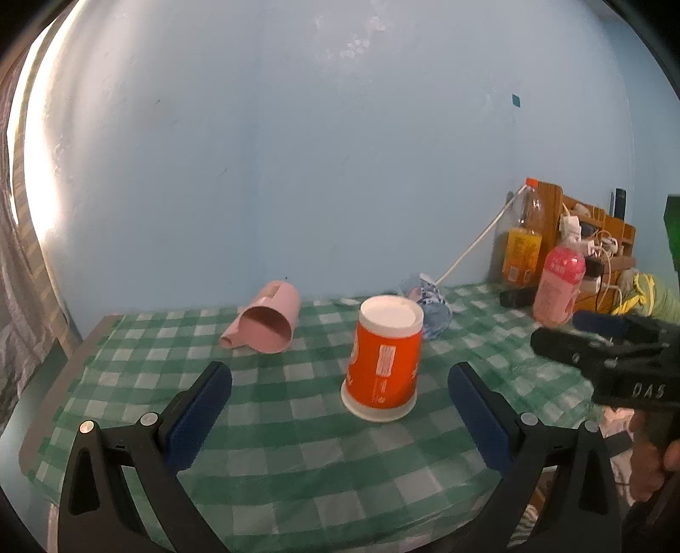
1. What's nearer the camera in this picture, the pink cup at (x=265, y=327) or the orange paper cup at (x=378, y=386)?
the orange paper cup
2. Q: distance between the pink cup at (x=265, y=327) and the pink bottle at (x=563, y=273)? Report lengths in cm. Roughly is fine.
My estimate is 51 centimeters.
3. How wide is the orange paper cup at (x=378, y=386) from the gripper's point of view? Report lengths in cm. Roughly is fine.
Roughly 6 centimeters.
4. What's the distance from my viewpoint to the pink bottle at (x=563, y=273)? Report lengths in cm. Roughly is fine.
33 centimeters or so.
